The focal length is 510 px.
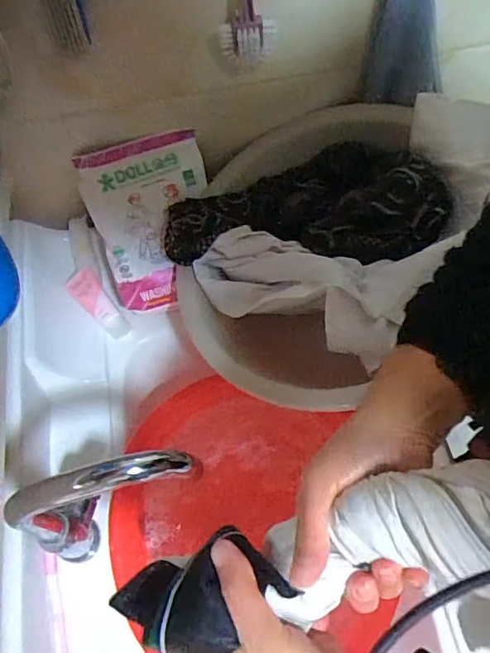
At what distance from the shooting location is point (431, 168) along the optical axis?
54.2cm

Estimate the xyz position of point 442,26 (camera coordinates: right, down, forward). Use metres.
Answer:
(0.221, -0.337, 0.570)

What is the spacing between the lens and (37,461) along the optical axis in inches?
22.20

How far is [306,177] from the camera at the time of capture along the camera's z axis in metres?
0.64

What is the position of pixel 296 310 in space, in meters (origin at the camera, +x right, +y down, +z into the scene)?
(0.060, -0.019, 0.588)

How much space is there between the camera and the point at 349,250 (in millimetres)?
563

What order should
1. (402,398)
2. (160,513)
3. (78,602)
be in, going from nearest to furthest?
1. (402,398)
2. (78,602)
3. (160,513)

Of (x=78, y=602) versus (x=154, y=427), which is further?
(x=154, y=427)

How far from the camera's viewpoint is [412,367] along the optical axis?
1.053 feet

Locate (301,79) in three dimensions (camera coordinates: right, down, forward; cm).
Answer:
(6.6, -28.8, 59.3)

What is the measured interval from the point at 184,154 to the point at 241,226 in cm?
11.7

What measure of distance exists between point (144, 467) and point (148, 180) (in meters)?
0.37

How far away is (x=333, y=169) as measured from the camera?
24.43 inches

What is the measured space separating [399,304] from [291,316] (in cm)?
13.2

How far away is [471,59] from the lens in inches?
24.27

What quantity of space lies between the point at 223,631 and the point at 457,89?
663 mm

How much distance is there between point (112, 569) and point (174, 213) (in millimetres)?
408

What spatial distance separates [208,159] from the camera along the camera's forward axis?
24.88 inches

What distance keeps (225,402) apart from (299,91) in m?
0.40

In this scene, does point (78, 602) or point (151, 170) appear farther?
point (151, 170)

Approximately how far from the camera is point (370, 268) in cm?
54.4

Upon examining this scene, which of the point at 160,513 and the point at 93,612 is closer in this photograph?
the point at 93,612

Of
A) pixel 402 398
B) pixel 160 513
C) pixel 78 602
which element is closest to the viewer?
pixel 402 398
